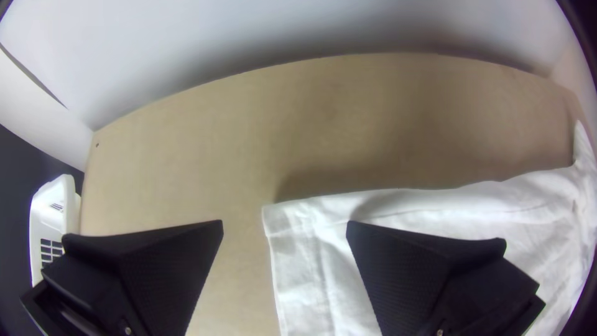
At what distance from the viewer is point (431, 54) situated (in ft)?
0.52

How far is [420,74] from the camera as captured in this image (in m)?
0.15

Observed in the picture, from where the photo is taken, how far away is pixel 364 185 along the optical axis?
133mm

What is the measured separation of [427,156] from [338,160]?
0.07m

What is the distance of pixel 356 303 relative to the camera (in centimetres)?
10.4

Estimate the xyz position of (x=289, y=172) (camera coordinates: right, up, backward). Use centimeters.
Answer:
(0.4, 0.0, -14.5)

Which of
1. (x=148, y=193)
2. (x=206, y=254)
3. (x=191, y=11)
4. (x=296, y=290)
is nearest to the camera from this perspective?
(x=206, y=254)

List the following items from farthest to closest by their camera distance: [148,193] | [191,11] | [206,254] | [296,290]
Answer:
1. [191,11]
2. [148,193]
3. [296,290]
4. [206,254]

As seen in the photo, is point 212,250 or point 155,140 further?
point 155,140

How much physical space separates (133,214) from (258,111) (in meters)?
0.15

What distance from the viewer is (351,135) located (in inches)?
5.73

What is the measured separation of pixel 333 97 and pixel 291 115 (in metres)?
0.04

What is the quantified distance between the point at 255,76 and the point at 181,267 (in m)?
0.17

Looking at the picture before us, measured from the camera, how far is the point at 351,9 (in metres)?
0.27

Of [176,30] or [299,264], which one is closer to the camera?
[299,264]

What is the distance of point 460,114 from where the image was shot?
0.13 meters

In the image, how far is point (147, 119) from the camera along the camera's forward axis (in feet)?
0.63

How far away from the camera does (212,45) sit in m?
0.34

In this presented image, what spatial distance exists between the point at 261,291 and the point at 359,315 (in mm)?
64

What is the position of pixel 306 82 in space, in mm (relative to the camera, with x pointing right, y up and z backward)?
(19, 75, -168)

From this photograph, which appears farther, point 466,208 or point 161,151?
point 161,151

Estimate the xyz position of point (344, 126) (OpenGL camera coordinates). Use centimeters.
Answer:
(4.4, 3.3, -14.9)

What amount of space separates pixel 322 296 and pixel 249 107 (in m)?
0.15
